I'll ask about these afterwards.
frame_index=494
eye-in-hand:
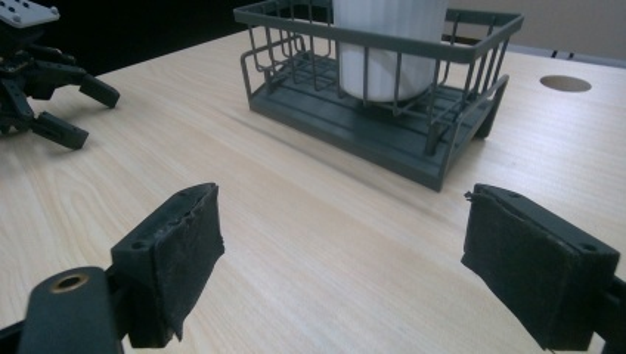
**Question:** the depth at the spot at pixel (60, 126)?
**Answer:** 11.9 in

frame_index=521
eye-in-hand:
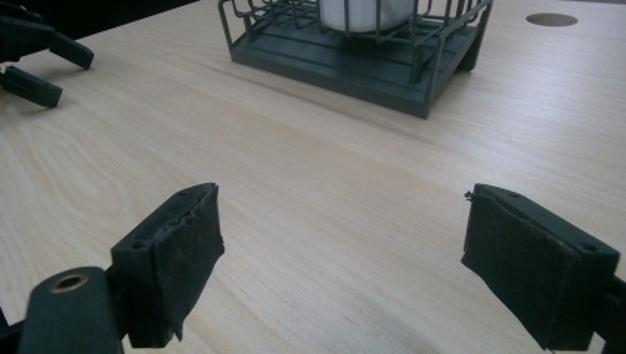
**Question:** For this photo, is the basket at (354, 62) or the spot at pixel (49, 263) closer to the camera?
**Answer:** the spot at pixel (49, 263)

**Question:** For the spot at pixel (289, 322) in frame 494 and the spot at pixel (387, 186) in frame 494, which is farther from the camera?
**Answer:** the spot at pixel (387, 186) in frame 494

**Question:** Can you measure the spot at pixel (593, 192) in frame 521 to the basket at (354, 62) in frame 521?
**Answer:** 7.3 in

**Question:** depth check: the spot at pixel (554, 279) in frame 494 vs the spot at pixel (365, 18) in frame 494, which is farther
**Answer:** the spot at pixel (365, 18) in frame 494

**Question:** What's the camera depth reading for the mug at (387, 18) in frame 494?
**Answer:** 8.3 in

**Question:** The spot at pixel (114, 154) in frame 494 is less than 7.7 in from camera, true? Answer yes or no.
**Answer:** no

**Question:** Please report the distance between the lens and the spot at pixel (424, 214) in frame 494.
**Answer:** 8.8 in

